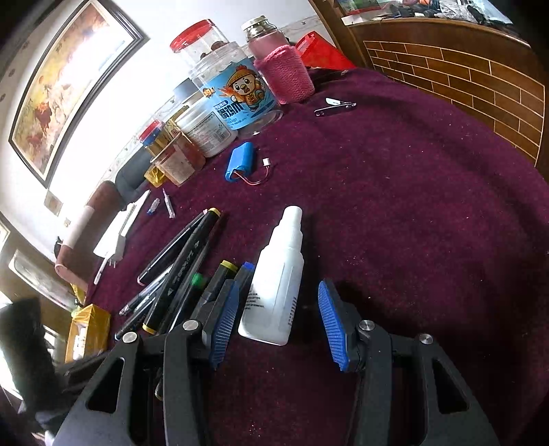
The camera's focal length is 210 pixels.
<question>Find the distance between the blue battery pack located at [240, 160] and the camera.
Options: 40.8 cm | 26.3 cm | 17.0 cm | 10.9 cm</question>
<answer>26.3 cm</answer>
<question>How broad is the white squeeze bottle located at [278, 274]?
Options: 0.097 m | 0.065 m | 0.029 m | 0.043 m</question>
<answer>0.029 m</answer>
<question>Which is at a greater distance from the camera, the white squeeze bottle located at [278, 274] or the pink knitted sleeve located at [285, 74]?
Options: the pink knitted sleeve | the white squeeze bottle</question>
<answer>the pink knitted sleeve</answer>
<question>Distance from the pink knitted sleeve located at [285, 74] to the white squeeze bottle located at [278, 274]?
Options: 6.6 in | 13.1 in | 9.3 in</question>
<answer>13.1 in</answer>
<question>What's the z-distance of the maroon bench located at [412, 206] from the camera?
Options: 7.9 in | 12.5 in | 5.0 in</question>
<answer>5.0 in</answer>
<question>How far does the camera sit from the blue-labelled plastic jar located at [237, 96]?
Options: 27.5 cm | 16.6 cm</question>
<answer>27.5 cm</answer>
